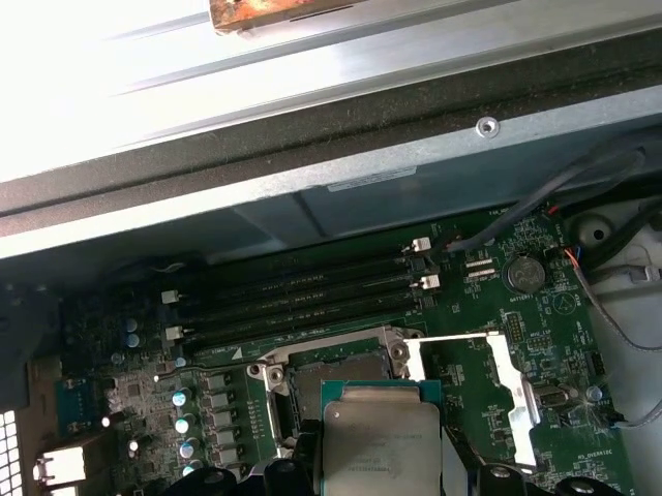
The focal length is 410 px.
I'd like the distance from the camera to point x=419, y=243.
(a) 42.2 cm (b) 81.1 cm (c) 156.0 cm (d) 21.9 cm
(d) 21.9 cm
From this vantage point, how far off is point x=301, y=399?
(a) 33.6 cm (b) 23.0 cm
(b) 23.0 cm
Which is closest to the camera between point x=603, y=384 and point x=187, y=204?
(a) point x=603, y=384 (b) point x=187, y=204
(b) point x=187, y=204
